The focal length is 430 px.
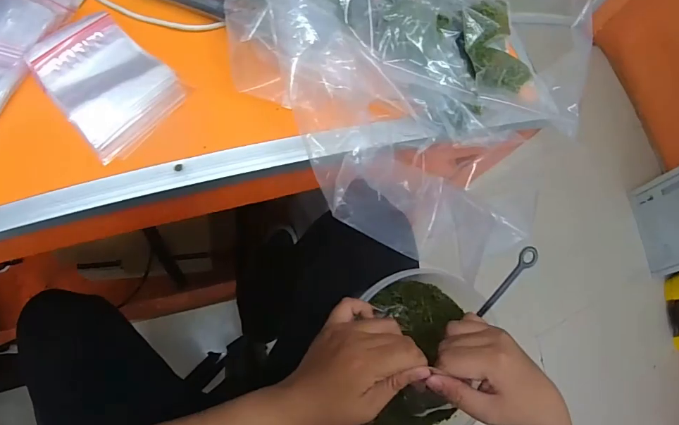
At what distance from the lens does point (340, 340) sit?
31.8 cm

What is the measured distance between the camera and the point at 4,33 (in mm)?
231

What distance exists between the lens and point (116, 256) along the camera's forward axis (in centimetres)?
67.3

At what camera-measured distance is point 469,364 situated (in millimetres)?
296

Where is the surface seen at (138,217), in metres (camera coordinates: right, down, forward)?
(-0.144, 0.003, 0.288)

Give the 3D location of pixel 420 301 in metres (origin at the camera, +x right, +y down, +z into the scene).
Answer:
(0.087, 0.093, 0.448)

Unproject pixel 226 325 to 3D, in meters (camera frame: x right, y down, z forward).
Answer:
(-0.320, 0.325, 1.179)

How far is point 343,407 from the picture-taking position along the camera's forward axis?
296 mm

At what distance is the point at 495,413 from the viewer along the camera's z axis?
0.932 ft

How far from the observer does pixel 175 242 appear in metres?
0.703

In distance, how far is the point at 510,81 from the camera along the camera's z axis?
30.5cm

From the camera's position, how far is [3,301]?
29.40 inches

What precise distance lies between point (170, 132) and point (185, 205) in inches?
2.36
